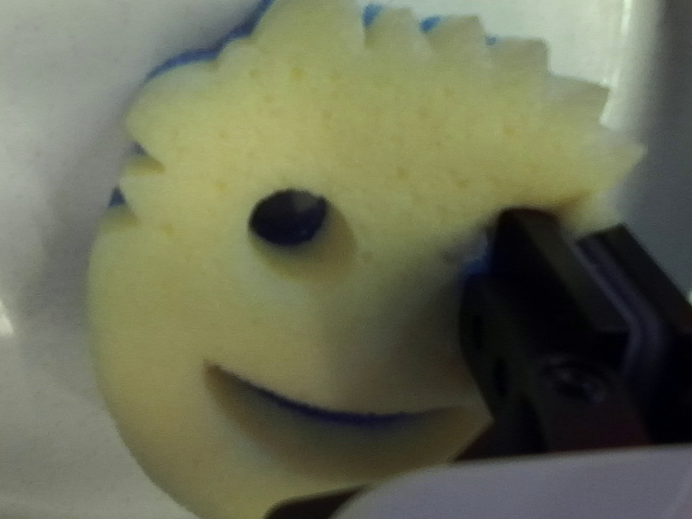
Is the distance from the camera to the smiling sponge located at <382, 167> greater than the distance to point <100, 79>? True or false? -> false
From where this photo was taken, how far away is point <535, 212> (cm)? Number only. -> 15.2
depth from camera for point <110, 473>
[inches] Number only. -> 7.8
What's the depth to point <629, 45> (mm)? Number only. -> 193
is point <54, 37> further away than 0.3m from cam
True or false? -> false
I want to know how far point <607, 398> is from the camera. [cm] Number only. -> 11.4
